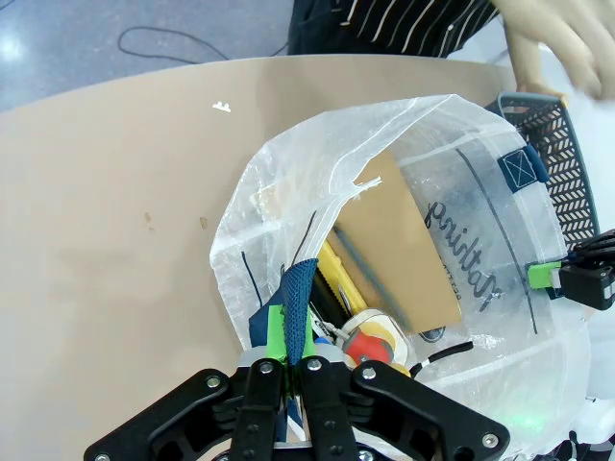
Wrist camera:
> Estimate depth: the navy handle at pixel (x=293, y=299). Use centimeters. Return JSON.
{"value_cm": 13.3}
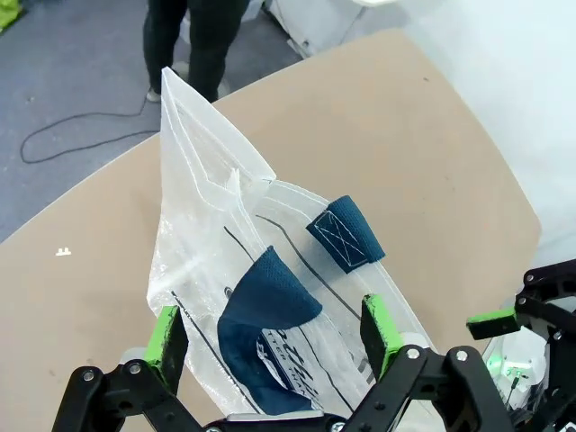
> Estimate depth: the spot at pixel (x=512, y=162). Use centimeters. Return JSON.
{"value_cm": 107.5}
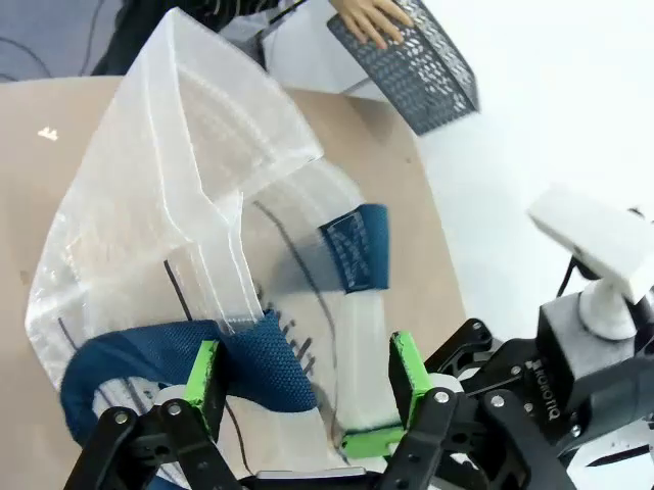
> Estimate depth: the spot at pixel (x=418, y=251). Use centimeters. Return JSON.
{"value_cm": 72.8}
